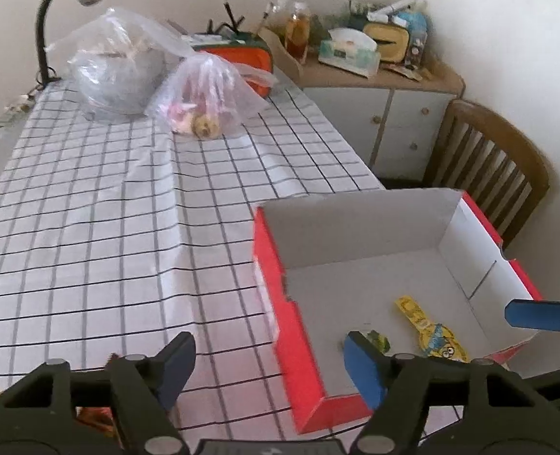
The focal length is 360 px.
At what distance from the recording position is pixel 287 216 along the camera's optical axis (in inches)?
15.04

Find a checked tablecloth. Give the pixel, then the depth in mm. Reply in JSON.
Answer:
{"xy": [90, 219], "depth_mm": 467}

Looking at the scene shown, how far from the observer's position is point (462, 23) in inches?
37.26

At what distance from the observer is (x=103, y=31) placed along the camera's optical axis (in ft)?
1.956

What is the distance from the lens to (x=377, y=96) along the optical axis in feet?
3.099

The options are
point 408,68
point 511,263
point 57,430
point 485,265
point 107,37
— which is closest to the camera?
point 57,430

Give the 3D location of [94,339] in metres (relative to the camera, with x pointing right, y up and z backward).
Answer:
(-0.201, -0.118, -0.340)

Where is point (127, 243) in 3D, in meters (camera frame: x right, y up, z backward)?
(-0.198, -0.019, -0.444)

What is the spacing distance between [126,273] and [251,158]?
0.300 metres

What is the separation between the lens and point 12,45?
0.723 meters

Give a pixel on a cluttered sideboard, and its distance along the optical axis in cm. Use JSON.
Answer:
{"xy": [376, 108], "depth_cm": 97.4}

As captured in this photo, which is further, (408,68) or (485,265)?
(408,68)

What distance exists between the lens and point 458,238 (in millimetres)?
445

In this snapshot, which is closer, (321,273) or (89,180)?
(321,273)

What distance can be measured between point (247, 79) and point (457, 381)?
649 millimetres

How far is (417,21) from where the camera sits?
1.016 metres

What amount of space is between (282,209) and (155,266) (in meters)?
0.174

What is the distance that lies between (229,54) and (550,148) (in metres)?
0.854

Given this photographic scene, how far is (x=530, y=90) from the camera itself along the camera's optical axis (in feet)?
2.582
